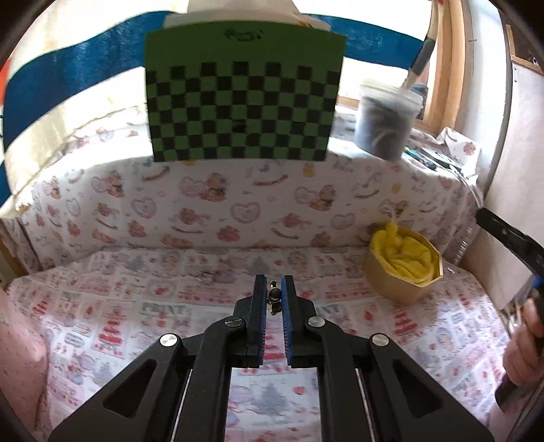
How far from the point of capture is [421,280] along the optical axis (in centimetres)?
22.0

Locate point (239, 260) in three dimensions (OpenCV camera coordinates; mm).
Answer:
(-41, 44, 270)

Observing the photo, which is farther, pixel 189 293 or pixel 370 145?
pixel 370 145

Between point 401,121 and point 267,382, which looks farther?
point 401,121

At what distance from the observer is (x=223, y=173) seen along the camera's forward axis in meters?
0.216

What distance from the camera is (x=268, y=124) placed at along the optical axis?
0.166 meters

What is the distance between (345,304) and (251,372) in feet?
0.436

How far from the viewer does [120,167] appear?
0.626ft

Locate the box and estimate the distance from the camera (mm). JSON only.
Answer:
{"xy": [401, 284], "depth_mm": 210}

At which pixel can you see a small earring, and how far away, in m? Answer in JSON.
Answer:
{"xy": [274, 295], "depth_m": 0.112}

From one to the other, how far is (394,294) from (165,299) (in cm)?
27.9

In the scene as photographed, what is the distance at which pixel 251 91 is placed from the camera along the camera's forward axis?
0.145 meters

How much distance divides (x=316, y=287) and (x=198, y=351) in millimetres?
207

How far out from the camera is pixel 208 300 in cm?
21.7

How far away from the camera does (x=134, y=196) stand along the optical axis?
0.215 m

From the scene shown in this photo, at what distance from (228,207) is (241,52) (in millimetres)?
170

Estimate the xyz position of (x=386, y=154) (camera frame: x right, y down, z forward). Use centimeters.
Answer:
(15.4, -9.7, 23.6)

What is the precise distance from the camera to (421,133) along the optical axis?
0.310 metres
